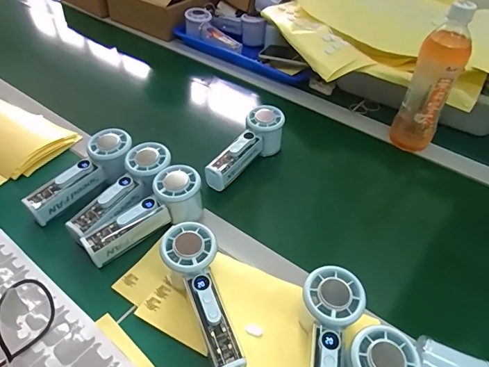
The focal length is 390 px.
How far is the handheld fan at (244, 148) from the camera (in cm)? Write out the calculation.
Edges: (281, 110), (216, 191)
Real size: about 15.5 cm
Size in pixels = sqrt((281 - 216)^2 + (191 - 110)^2) = 104 px
Depth = focal length * real size / size in pixels = 390 * 15.5 / 104 = 58.1 cm
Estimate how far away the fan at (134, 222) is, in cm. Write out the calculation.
Edges: (81, 243), (201, 184)
Real size: about 16.5 cm
Size in pixels = sqrt((201 - 81)^2 + (243 - 184)^2) = 134 px
Depth = focal length * real size / size in pixels = 390 * 16.5 / 134 = 48.0 cm
